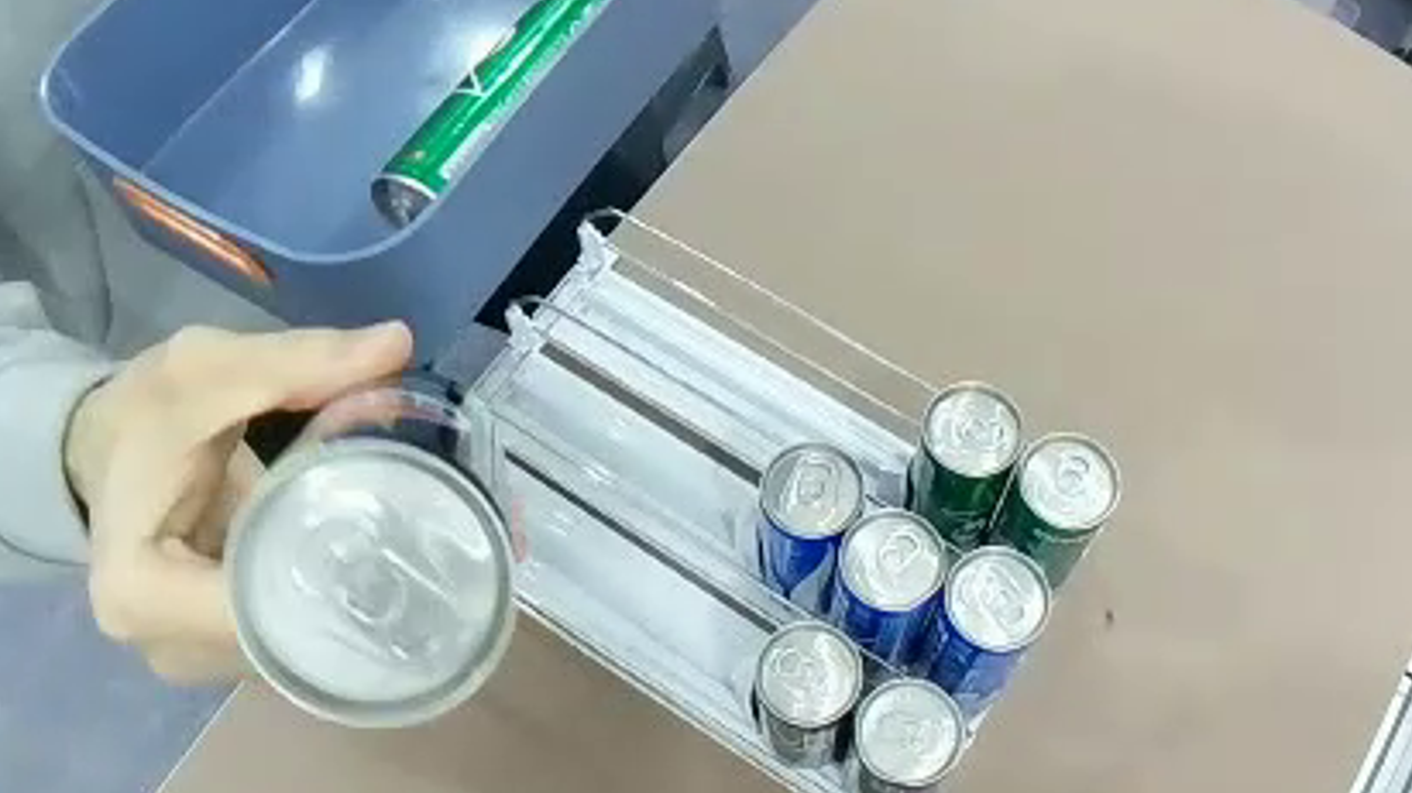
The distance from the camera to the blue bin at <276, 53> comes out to 58 centimetres.
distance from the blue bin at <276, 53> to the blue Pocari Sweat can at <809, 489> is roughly 35 centimetres
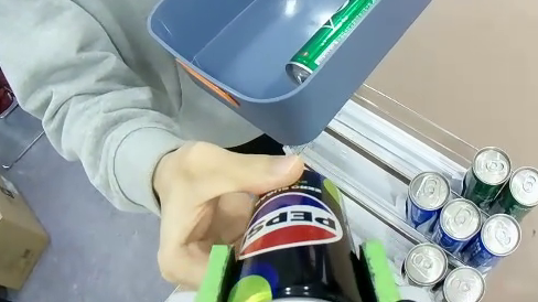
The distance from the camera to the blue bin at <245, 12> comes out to 49 centimetres.
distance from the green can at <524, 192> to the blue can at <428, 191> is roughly 12 centimetres
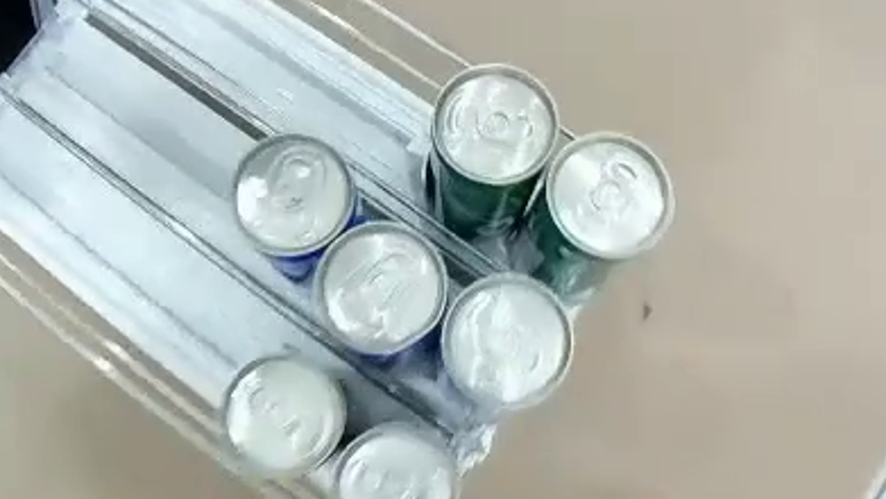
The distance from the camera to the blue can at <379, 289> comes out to 32 centimetres.
